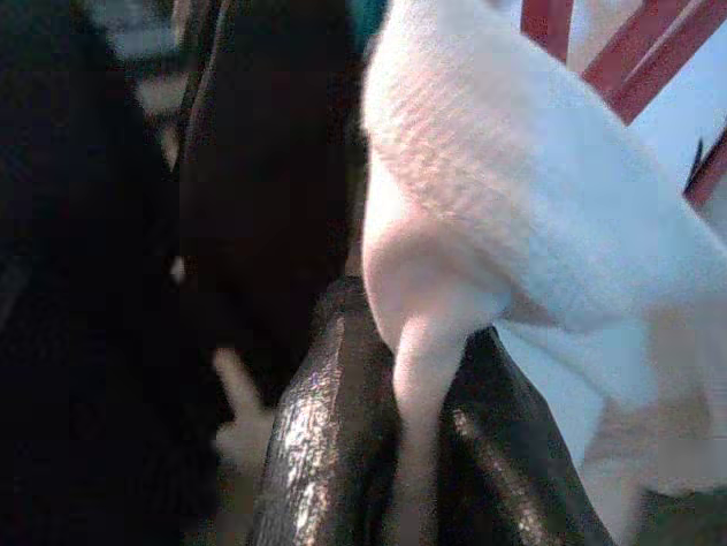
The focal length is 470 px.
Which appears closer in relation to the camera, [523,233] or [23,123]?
[523,233]

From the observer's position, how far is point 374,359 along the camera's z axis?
2.41 inches

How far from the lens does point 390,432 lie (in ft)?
0.190

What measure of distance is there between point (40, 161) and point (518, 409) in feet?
1.022

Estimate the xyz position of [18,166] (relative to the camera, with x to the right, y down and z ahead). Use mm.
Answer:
(-192, -59, 257)

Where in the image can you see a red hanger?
(650,57)

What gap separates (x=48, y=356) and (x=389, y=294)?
0.298 meters

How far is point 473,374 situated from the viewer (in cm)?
6.0

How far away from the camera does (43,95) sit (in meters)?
0.274

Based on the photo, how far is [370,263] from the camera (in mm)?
60

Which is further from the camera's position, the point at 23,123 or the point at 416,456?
the point at 23,123

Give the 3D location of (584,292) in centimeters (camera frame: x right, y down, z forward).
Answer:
(2.9, 0.2, 6.0)

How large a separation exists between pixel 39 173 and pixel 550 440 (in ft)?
1.026

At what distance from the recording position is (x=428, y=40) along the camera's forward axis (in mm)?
59

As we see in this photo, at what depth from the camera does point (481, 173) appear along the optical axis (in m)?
0.055

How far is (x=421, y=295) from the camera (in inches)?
2.31
